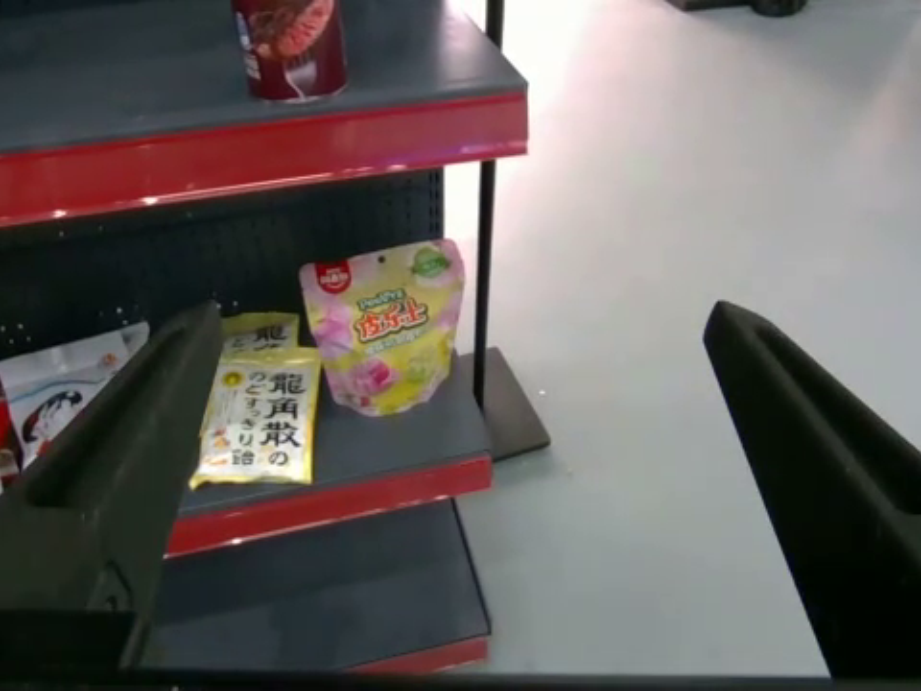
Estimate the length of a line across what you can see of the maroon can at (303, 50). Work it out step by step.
Physical size ≈ 6.0 cm
Edges: (244, 50), (344, 50)
Size in pixels = 344 − 244 = 100 px
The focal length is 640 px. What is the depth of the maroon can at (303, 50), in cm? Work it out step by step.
Depth = focal length × physical size ÷ size in pixels = 640 × 6.0 ÷ 100 = 38.4 cm
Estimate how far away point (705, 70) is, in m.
2.48
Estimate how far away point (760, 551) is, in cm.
118.2
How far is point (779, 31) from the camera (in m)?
2.74
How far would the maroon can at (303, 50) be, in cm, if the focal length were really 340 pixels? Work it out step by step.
Depth = focal length × physical size ÷ size in pixels = 340 × 6.0 ÷ 100 = 20.4 cm
